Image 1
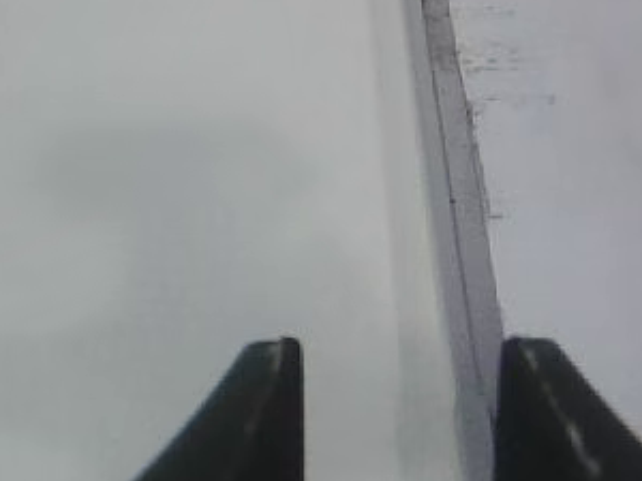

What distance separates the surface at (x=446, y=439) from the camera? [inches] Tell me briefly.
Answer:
Around 12.7 inches.
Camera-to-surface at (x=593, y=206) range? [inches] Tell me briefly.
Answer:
Its depth is about 14.2 inches.
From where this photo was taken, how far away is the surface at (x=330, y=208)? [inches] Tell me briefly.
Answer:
14.8 inches.
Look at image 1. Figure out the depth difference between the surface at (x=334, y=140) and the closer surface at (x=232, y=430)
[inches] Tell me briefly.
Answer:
11.7 inches more distance.
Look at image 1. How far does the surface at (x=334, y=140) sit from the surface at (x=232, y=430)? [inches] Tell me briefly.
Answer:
Somewhere around 11.9 inches.
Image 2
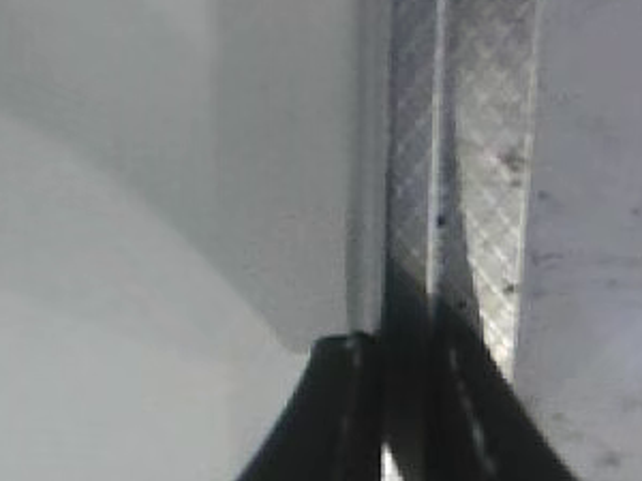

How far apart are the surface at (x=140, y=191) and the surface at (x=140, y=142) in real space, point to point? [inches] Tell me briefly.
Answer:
That's roughly 0.2 inches.
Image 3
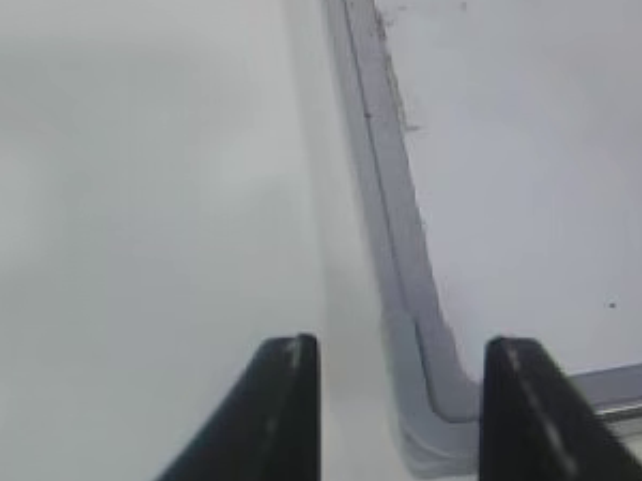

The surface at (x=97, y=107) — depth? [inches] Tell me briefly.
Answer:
Somewhere near 14.8 inches.
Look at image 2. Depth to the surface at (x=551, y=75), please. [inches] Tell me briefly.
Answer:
4.4 inches, roughly.
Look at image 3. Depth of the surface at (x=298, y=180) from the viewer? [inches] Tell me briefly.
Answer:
13.8 inches or so.
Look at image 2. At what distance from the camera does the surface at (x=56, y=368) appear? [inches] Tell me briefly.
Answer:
Close to 4.9 inches.
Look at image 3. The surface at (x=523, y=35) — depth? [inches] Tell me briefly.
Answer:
Maybe 14.5 inches.
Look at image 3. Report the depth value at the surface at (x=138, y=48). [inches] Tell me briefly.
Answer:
Roughly 15.2 inches.
